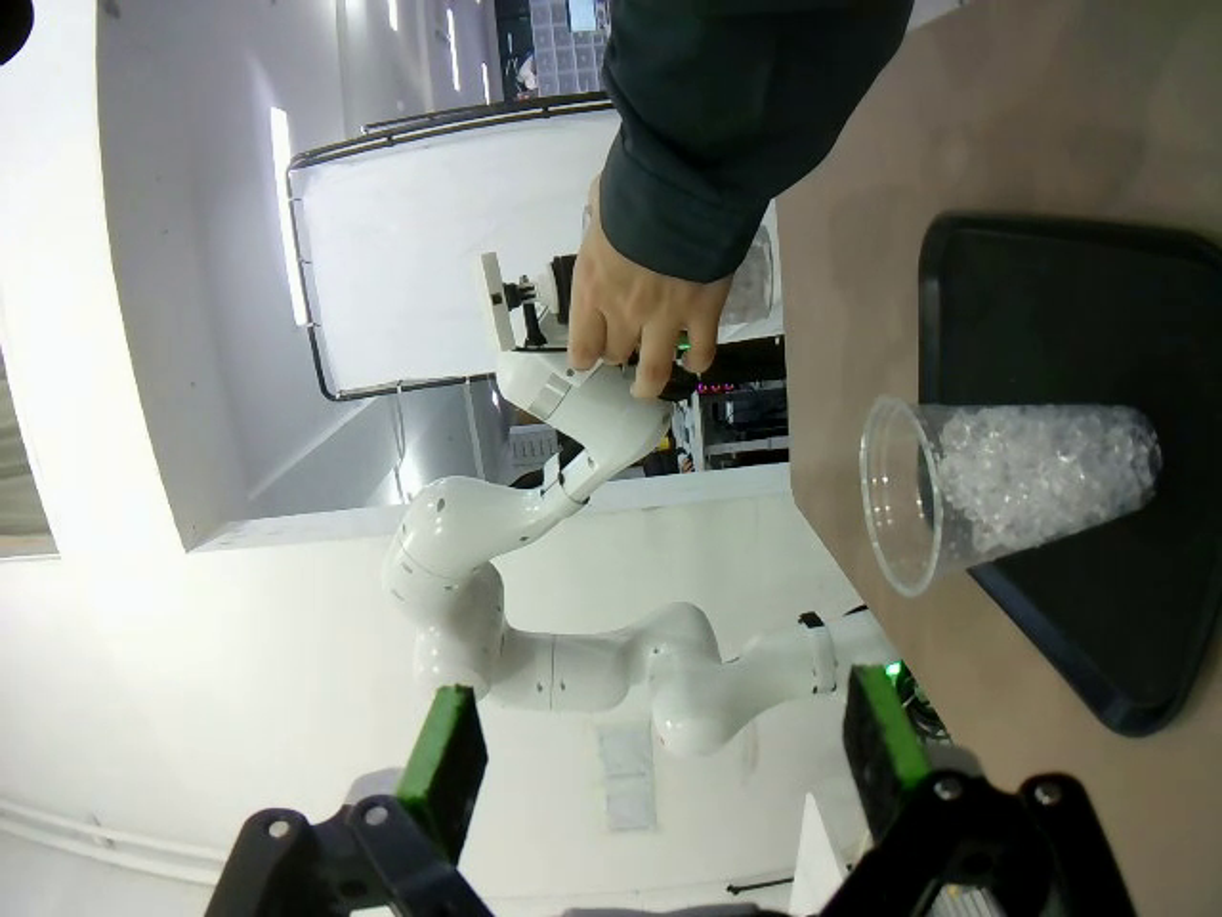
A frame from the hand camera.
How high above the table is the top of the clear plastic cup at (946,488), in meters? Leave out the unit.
0.150
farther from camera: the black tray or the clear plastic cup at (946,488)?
black tray
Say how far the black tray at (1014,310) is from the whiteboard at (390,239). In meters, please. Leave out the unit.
2.287
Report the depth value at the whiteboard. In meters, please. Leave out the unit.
2.262
